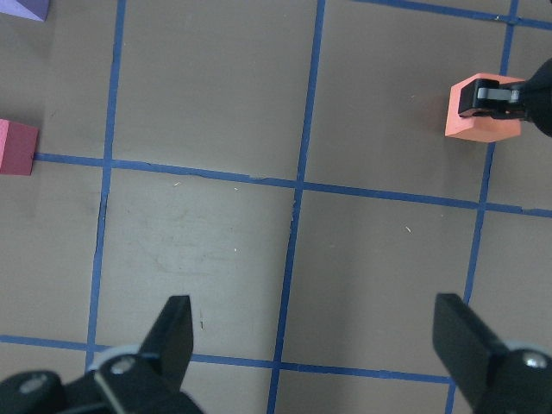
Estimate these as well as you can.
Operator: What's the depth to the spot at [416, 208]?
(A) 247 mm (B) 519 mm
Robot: B
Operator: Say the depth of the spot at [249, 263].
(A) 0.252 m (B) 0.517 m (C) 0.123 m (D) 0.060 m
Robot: B
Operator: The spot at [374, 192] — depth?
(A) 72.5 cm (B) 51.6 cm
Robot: B
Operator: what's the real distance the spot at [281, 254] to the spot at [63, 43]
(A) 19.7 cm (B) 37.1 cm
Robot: B
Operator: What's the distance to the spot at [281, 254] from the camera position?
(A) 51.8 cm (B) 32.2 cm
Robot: A
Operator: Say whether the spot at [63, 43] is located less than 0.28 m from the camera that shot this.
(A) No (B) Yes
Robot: A
